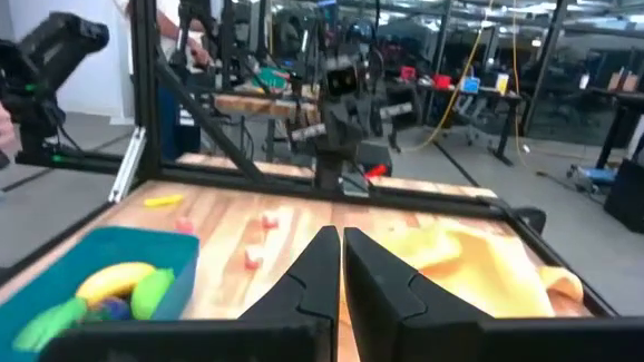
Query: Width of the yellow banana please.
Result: ~3.3 cm.
